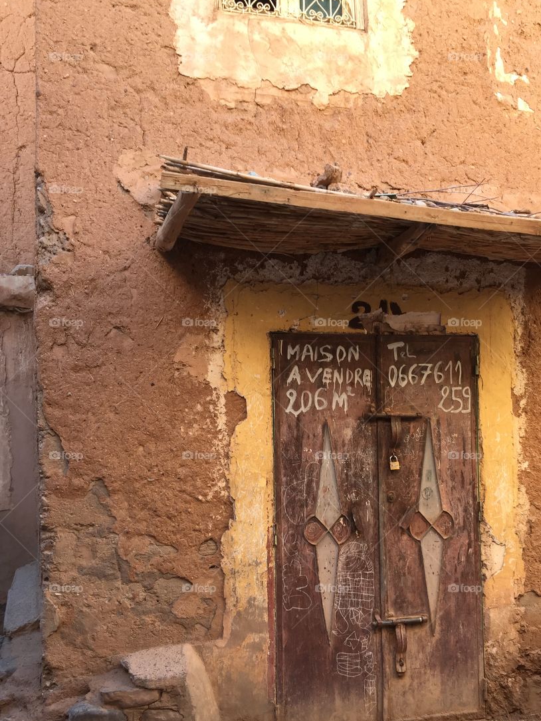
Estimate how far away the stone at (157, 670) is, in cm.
376.2
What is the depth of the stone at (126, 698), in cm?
366.0
